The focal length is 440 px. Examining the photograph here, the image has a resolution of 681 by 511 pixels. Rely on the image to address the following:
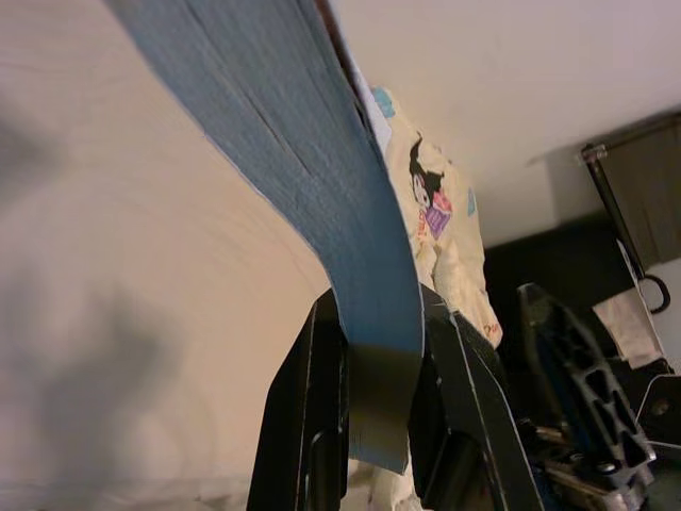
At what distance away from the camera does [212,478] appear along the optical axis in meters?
0.408

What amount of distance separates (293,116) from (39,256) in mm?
370

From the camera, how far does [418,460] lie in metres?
0.076

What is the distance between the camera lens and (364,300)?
0.234 feet

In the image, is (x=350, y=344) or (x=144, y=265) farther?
(x=144, y=265)

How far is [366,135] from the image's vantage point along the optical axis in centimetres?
6.0

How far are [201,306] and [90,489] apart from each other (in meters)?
0.178

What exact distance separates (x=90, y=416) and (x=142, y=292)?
11.2 centimetres

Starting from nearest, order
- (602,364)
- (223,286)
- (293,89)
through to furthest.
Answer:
(293,89) → (602,364) → (223,286)

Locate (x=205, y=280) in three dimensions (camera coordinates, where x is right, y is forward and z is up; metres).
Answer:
(-0.148, 0.462, -0.024)

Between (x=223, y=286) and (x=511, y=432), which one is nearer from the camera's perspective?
(x=511, y=432)

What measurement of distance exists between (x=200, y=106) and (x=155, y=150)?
44.9 cm

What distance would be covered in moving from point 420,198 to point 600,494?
932 millimetres

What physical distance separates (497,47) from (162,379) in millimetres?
914

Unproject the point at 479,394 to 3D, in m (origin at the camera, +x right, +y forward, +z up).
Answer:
(0.021, 0.069, -0.022)

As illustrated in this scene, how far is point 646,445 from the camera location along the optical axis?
146 millimetres

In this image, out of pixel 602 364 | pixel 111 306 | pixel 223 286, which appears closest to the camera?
pixel 602 364

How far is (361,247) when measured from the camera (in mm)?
67

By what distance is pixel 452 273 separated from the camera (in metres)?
0.932

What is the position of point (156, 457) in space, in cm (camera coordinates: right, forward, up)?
(-16.0, 37.0, -16.9)

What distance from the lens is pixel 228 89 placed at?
6.0 cm

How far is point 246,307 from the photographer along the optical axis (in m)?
0.497
